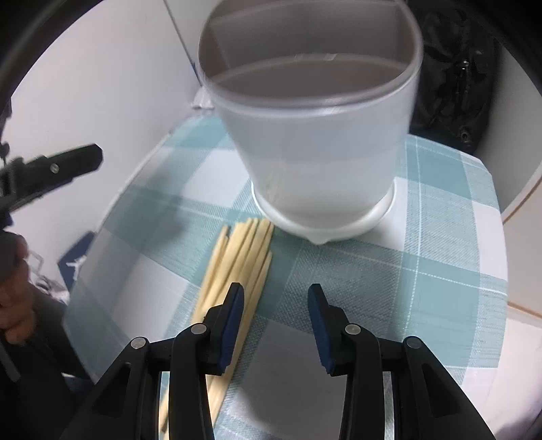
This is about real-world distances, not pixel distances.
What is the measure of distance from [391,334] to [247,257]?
0.11 metres

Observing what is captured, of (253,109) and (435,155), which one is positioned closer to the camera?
(253,109)

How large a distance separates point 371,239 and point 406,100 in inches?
3.89

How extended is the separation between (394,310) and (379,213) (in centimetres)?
6.8

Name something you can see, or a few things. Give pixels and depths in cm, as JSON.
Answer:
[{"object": "white divided utensil holder", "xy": [315, 135], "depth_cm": 7.4}, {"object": "teal checked cloth", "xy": [423, 271], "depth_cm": 11.9}]

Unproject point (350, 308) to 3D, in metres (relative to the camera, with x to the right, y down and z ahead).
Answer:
(0.046, 0.047, 0.120)

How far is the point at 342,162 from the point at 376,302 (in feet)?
0.29

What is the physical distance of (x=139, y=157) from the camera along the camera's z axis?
0.86 m

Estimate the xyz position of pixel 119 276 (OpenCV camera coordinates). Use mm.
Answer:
(-160, 42, 165)

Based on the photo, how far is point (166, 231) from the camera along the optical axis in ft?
0.59

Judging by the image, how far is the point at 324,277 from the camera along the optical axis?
134 millimetres

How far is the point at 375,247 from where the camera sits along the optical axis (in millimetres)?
136

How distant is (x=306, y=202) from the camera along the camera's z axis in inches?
4.63

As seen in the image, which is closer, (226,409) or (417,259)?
(226,409)

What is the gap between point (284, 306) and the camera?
0.13 meters

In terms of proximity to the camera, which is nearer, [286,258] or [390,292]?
[390,292]

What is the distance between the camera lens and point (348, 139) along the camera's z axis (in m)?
0.07

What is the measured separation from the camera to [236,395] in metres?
0.10
